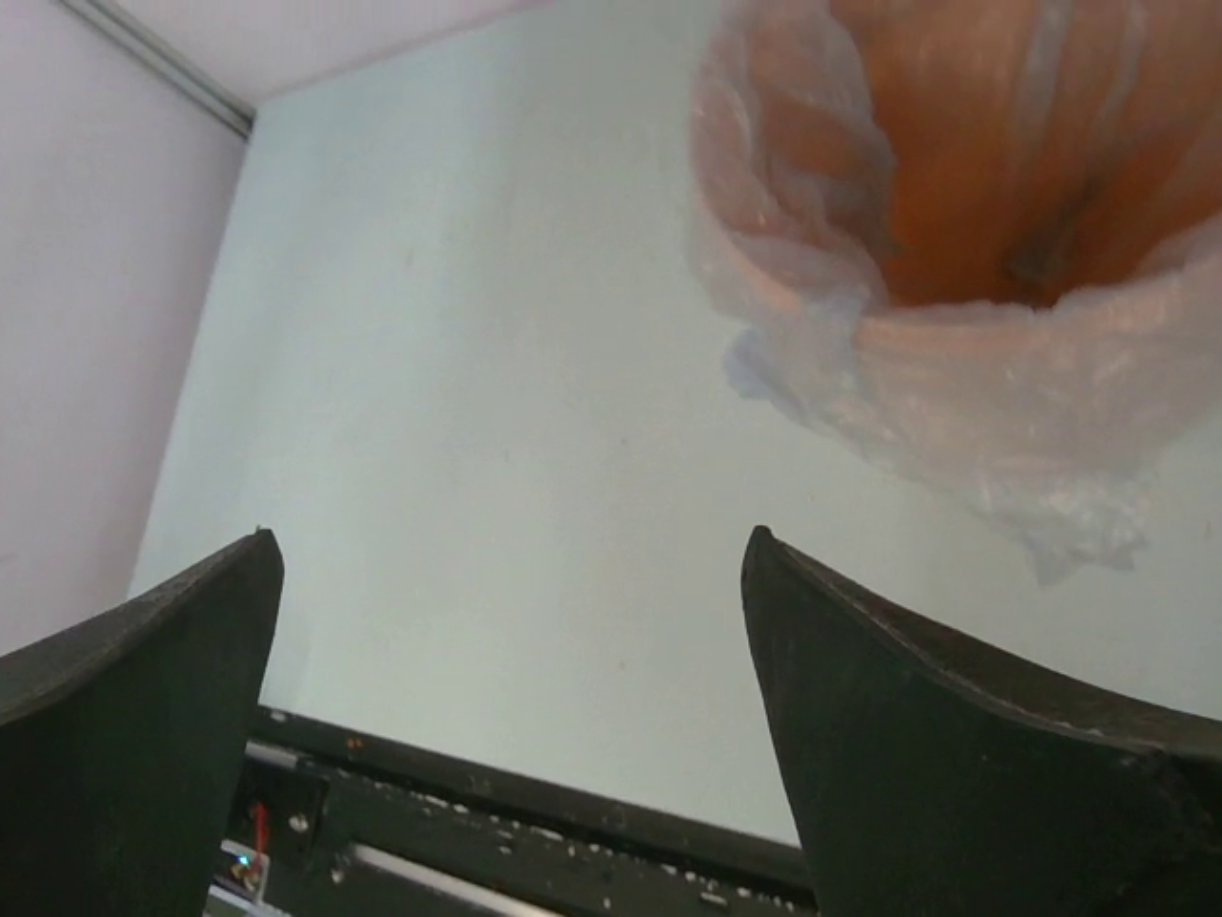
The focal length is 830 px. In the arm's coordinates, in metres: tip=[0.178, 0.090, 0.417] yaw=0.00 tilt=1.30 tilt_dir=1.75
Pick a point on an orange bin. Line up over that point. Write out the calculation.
Orange bin: at (1018, 153)
Going straight down, the gripper lands at: (897, 692)
Offset right in the picture ~ 0.114 m
Offset up in the picture ~ 0.257 m
Picture right, in the arm's axes = (cos(yaw), sin(yaw)) = (cos(0.00), sin(0.00)) = (1.000, 0.000)
Picture up, in the arm's axes = (-sin(yaw), cos(yaw)) = (0.000, 1.000)
Move = offset right * picture right + offset up * picture up = 0.114 * (1.000, 0.000) + 0.257 * (0.000, 1.000) = (0.114, 0.257) m
New position = tip + move = (0.178, 0.090) + (0.114, 0.257) = (0.292, 0.347) m
Length of the move = sqrt(0.114**2 + 0.257**2) = 0.281 m
Lined up before moving (within 0.02 m)? 0.281 >= 0.02, so no
